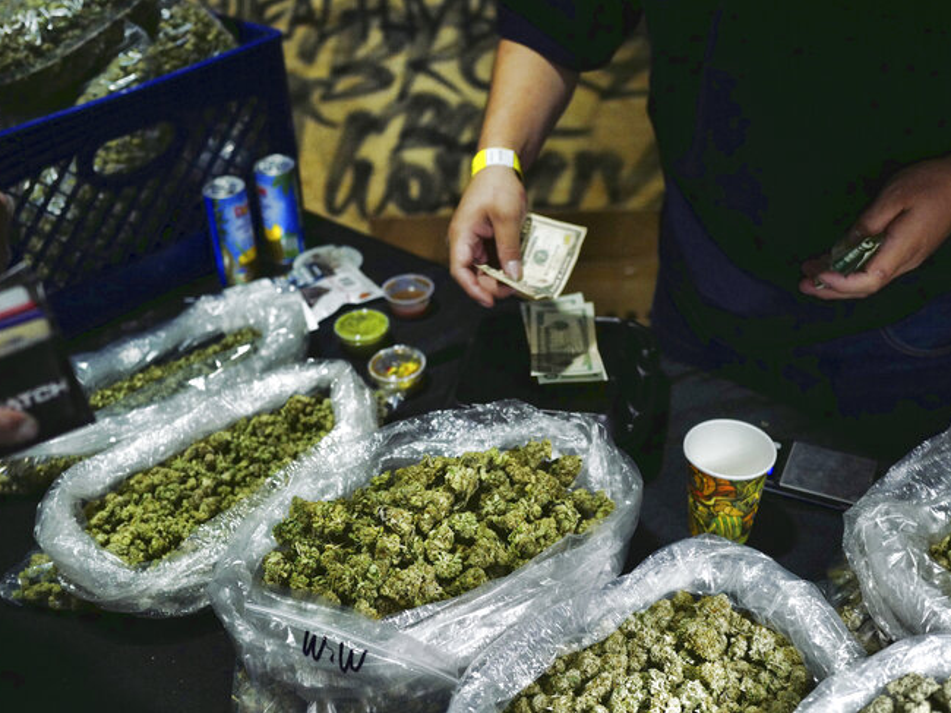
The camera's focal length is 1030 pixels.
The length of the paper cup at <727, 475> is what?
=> 100 millimetres.
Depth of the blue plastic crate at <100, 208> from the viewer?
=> 1189 millimetres.
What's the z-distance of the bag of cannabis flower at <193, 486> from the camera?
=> 968 millimetres.
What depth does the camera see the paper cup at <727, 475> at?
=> 867 millimetres.
